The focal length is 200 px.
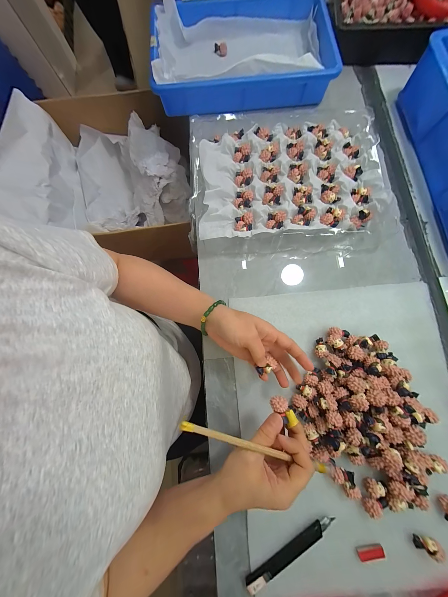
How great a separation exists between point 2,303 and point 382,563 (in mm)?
513

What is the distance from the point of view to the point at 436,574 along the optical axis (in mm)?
255

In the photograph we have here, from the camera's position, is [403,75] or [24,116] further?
[24,116]

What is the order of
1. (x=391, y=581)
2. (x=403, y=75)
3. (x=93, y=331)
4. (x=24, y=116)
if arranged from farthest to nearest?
(x=24, y=116) > (x=403, y=75) > (x=391, y=581) > (x=93, y=331)

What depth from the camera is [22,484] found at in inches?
4.97

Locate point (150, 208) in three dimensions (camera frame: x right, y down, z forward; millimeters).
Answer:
(-212, -259, 565)

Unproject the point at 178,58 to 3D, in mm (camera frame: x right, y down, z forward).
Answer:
(-111, -587, 478)

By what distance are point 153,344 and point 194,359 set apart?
210 millimetres

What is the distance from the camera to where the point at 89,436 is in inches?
6.53

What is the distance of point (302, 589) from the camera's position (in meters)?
0.25

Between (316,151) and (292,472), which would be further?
(316,151)

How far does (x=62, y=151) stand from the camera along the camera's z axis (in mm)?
582

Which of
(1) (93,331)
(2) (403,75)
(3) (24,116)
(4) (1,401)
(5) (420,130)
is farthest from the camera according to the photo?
(3) (24,116)

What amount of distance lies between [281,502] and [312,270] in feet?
1.04

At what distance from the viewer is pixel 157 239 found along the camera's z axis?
0.47 m

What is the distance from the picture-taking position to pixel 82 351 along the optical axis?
170 millimetres

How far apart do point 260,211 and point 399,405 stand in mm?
340

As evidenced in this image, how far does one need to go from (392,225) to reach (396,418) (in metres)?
0.29

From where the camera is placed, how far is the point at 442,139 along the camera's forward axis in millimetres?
354

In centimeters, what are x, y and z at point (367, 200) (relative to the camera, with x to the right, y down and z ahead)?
(24.7, -17.0, 33.8)

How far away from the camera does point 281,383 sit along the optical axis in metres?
0.27

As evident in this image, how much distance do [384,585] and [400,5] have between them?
103.9 centimetres
